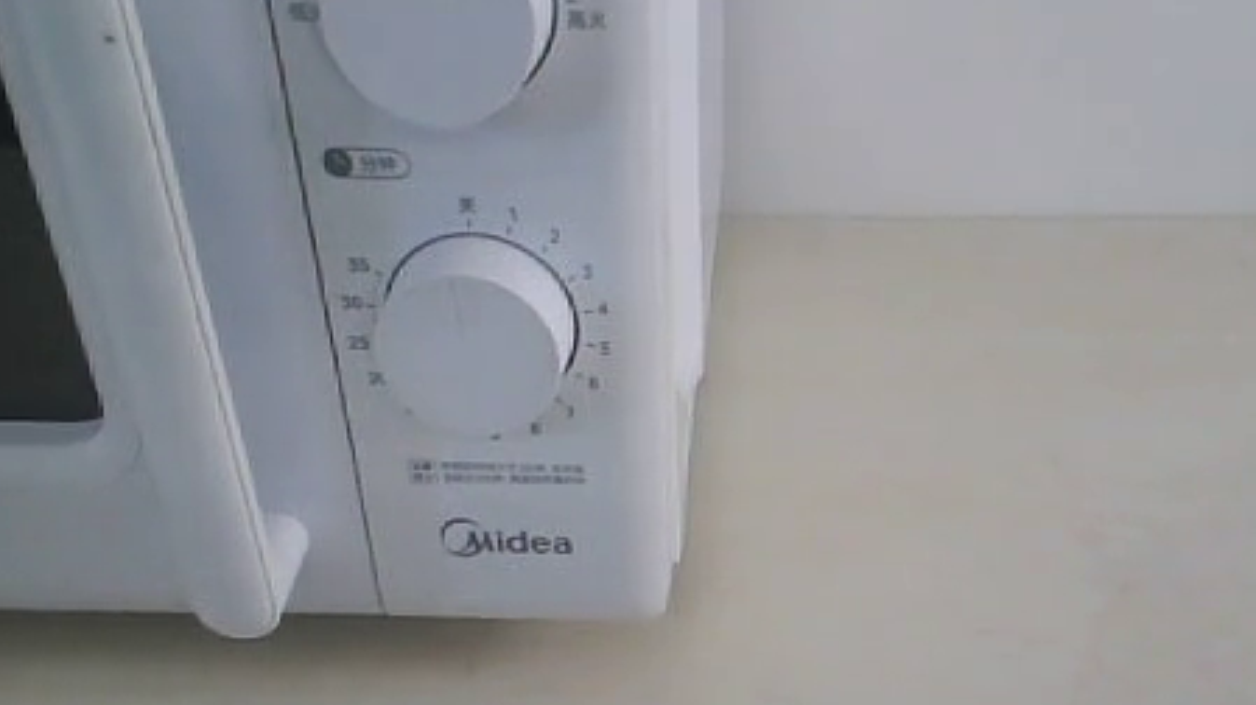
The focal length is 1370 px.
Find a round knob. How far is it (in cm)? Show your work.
Position in the image: (434, 9)
Opposite edges: (323, 26), (552, 26)
Apparent span = 552 − 323 = 229 px
Real span ≈ 4.5 cm
Distance = focal length × real span / apparent span = 1370 × 4.5 / 229 = 26.9 cm
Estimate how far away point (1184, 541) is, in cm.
43.9
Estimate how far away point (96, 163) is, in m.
0.276
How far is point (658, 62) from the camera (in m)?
0.299
